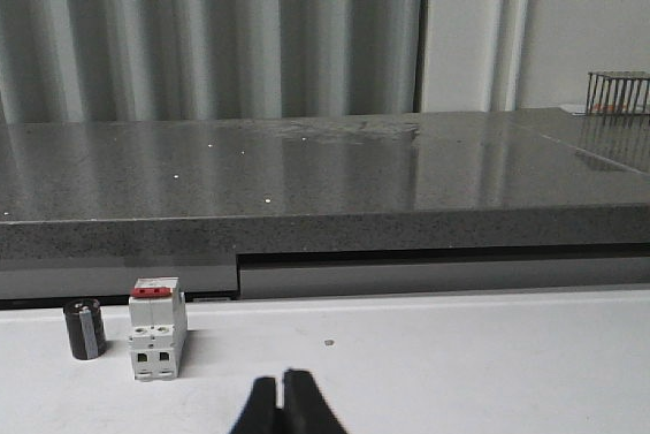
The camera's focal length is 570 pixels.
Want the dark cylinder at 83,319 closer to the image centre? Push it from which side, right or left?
left
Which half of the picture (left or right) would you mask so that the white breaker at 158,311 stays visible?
right
